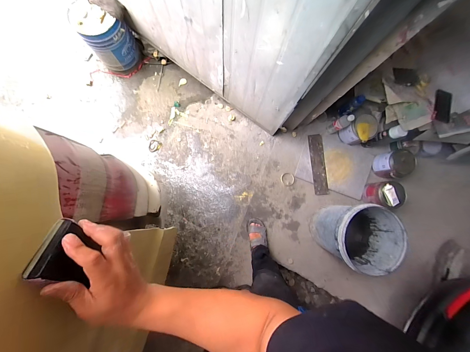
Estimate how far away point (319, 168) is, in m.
1.323
